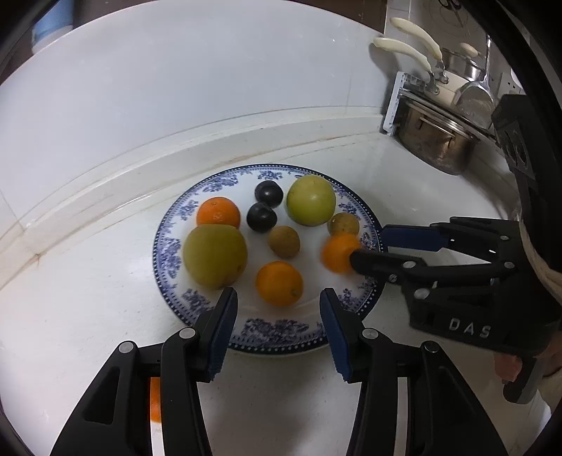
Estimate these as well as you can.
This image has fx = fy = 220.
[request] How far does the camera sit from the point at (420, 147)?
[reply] Roughly 34.6 cm.
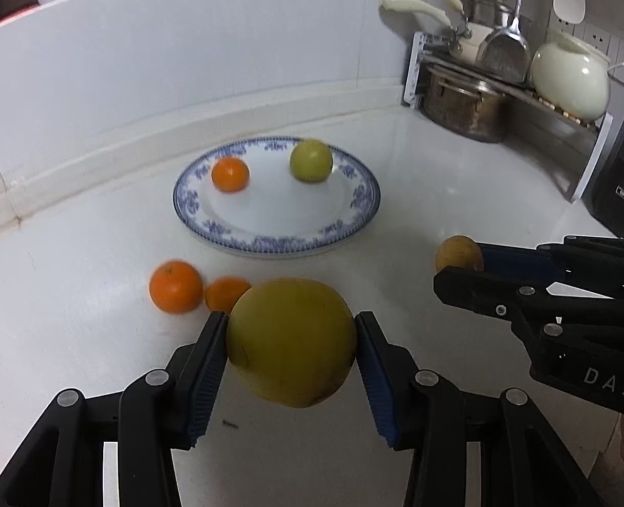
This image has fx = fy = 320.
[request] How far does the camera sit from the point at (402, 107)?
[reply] Roughly 58.7 cm.
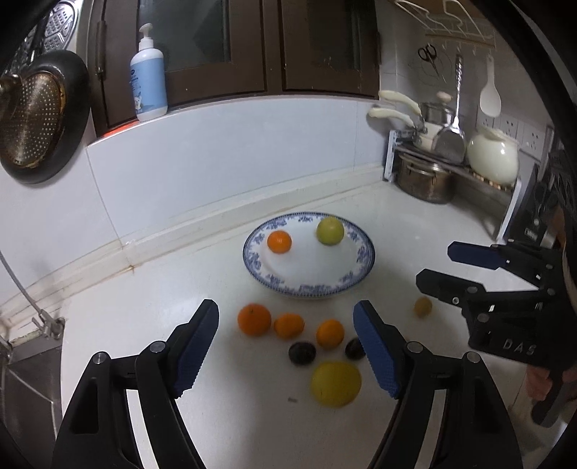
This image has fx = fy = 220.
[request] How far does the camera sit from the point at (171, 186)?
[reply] Roughly 34.3 cm.
